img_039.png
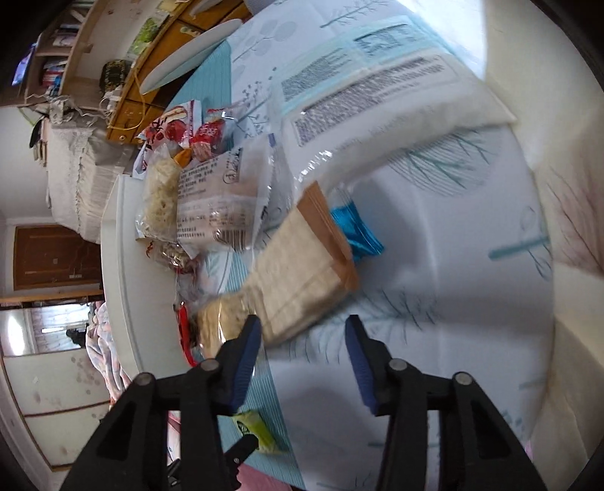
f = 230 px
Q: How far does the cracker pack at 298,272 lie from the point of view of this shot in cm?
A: 13.4 centimetres
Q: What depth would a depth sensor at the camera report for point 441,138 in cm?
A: 11.0 centimetres
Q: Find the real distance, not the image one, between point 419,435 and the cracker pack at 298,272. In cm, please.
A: 10.5 centimetres
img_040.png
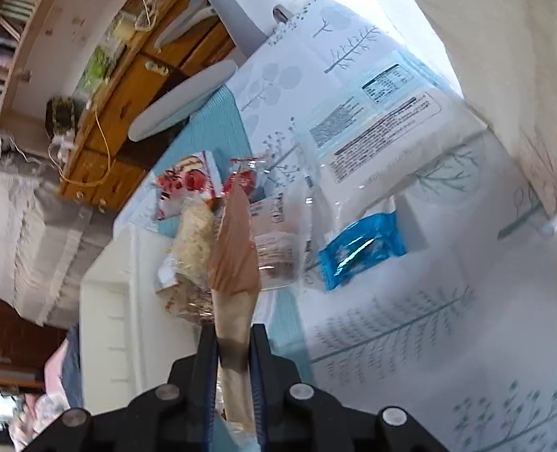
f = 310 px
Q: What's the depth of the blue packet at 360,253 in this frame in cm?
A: 23.4 centimetres
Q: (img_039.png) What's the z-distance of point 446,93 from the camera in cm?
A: 8.2 centimetres
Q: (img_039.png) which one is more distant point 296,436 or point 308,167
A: Point 296,436
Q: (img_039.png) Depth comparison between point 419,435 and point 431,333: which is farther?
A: Point 431,333
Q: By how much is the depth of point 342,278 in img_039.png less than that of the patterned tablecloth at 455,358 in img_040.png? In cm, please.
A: 6.3 centimetres
